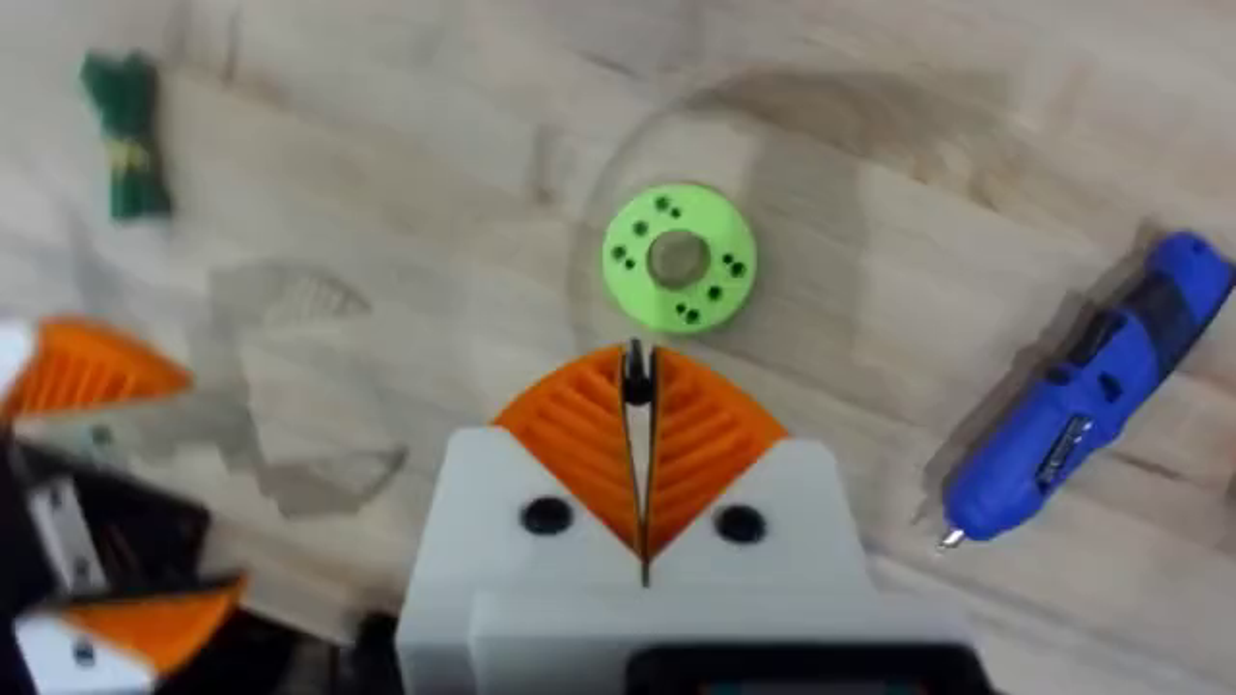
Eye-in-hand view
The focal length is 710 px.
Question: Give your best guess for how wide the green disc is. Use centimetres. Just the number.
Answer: 8.8

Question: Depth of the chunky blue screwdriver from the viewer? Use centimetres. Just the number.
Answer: 39.4

